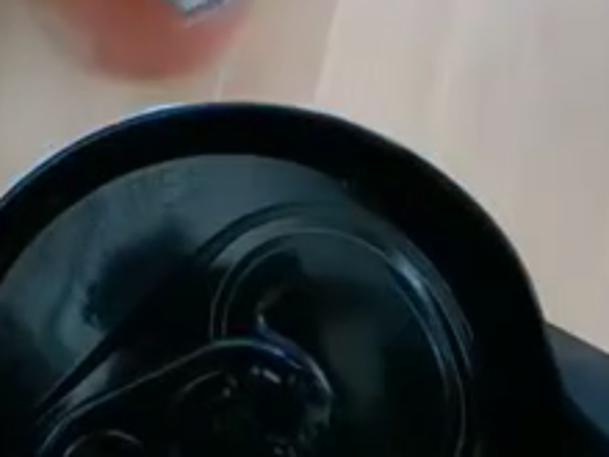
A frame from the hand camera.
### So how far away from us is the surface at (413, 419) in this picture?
8.7 cm

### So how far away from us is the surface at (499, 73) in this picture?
41.7 cm

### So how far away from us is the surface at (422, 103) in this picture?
41.2 cm

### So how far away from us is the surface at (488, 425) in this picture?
8.4 cm

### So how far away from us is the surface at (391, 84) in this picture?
41.1 cm

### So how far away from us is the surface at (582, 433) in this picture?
7.8 cm

